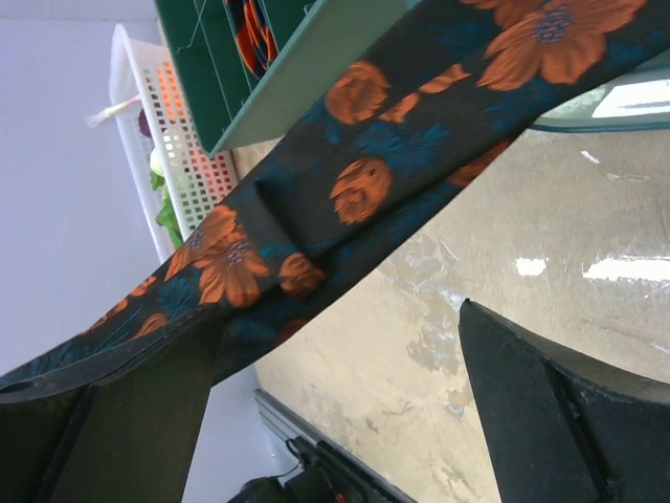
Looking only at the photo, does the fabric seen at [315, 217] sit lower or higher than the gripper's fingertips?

Higher

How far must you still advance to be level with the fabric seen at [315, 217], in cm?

~2.2 cm

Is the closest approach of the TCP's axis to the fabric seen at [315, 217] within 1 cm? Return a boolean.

False

